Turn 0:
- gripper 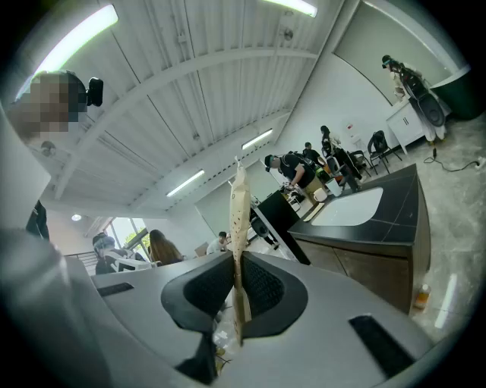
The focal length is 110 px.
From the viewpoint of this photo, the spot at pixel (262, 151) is 4.92 m away.
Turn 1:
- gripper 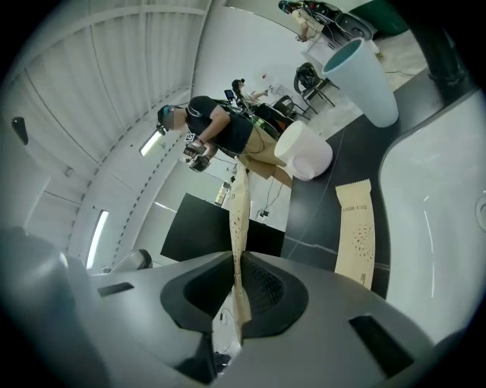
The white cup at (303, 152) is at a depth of 0.18 m.
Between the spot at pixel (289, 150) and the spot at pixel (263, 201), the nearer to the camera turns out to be the spot at pixel (289, 150).
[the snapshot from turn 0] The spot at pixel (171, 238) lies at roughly 4.25 m from the camera.
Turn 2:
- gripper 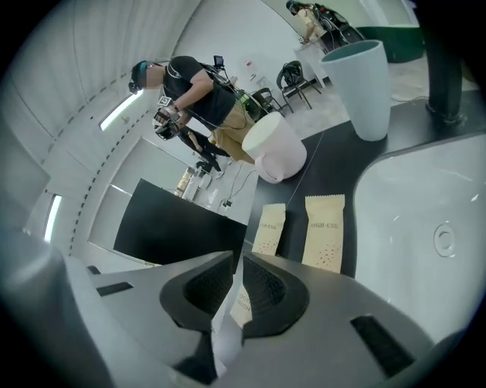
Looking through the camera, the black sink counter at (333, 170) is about 0.15 m away.
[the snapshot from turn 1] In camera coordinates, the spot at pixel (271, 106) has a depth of 1.72 m.
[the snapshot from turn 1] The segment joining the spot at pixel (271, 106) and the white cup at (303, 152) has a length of 2.19 m.
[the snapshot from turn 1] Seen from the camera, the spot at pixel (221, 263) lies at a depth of 0.08 m.
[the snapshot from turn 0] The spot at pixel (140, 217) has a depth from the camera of 2.86 m.
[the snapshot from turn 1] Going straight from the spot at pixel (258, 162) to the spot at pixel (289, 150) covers 0.91 m.
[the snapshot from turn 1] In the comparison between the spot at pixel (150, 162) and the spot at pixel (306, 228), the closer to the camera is the spot at pixel (306, 228).
